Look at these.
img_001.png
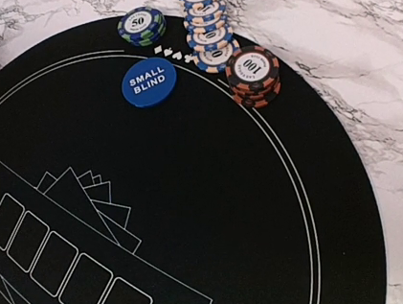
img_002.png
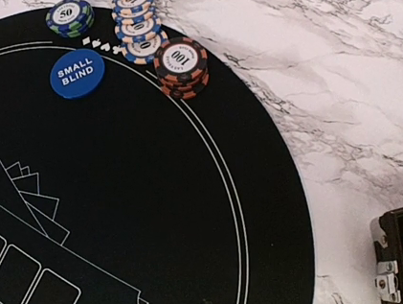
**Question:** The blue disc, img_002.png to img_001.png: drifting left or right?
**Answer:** right

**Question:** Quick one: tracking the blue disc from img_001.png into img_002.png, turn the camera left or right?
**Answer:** left

